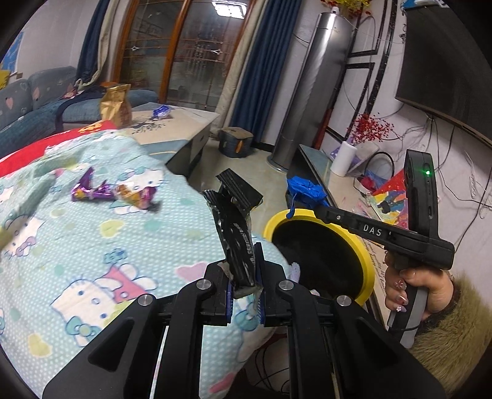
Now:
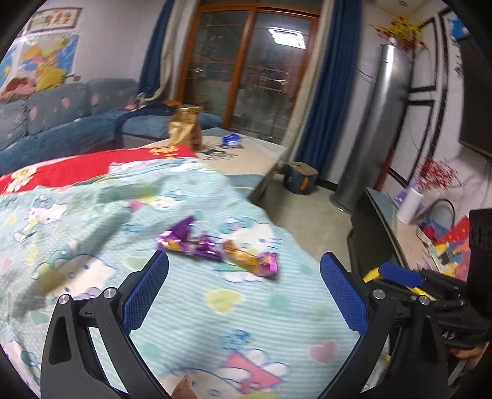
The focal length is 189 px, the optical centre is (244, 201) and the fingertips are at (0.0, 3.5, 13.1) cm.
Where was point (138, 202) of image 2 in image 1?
[61, 169]
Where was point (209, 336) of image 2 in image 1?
[96, 254]
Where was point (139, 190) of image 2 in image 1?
[63, 161]
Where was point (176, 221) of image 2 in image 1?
[82, 175]
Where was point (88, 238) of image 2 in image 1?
[26, 201]
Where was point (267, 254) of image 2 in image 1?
[145, 188]
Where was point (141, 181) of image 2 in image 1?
[65, 154]
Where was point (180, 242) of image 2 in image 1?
[84, 189]
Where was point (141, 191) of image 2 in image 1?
[65, 162]
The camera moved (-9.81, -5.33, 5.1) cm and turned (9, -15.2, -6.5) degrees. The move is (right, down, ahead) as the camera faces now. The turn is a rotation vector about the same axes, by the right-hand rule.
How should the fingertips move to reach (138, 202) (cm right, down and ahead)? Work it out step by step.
Same point in image 1: (61, 169)
Lens distortion: too large to triangulate
Depth ~ 25.6 cm
Right of the camera ~ -16.3 cm
Down from the camera ~ 0.1 cm
From the fingertips = (right, down, depth) - fingertips = (-16.3, 0.1, 25.6) - (0.0, 3.5, 13.1) = (-16.3, -3.4, 12.5) cm
Is that point where the fingertips would close? no
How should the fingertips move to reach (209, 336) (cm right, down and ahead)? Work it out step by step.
Same point in image 1: (96, 254)
Lens distortion: too large to triangulate
Depth ~ 14.0 cm
Right of the camera ~ -3.3 cm
Down from the camera ~ 12.5 cm
From the fingertips = (right, down, depth) - fingertips = (-3.3, 12.5, 14.0) - (0.0, 3.5, 13.1) = (-3.3, 9.0, 0.9) cm
Is that point where the fingertips would close? no
